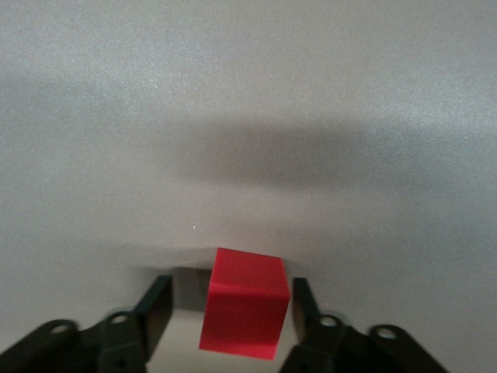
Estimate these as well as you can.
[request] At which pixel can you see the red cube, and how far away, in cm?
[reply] <245, 302>, 12.9 cm
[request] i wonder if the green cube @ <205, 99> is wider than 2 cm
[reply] No green cube visible
